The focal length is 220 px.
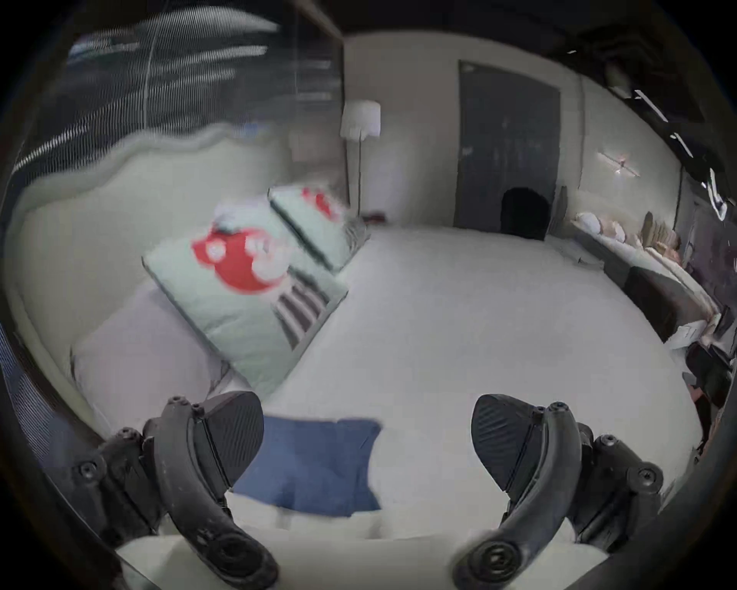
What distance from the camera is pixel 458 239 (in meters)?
1.086

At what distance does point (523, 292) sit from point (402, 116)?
2.485 m

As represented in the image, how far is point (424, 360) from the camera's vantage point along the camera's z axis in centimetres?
46.6

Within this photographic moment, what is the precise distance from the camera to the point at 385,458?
296 millimetres

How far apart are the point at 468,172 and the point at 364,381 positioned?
276.3 cm

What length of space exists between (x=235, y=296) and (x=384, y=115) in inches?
107.08

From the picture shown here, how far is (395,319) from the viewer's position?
585 mm

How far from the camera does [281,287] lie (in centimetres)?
47.3

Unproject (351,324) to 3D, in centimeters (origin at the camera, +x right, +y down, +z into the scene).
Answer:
(-4.7, 7.9, 58.1)

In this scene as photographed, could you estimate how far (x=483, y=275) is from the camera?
76.4cm

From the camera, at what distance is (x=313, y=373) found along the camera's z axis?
1.467 ft

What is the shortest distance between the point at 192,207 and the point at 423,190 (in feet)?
8.246

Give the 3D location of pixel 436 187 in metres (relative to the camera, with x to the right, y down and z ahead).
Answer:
(0.831, -1.332, 2.424)

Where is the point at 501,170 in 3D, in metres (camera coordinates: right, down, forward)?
(1.652, -1.552, 2.127)

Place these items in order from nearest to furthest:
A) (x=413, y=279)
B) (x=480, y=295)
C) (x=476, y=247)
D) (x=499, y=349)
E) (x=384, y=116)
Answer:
(x=499, y=349) < (x=480, y=295) < (x=413, y=279) < (x=476, y=247) < (x=384, y=116)

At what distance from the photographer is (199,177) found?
1.867 ft

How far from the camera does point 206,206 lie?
0.628 metres

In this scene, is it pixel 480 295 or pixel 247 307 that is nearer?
pixel 247 307

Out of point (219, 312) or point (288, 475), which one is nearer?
point (288, 475)

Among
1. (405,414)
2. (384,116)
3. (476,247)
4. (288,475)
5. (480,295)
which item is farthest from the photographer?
(384,116)

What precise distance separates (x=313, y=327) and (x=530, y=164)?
3.162 m

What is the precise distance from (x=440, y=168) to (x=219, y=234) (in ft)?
8.626

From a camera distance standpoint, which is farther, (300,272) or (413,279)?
(413,279)
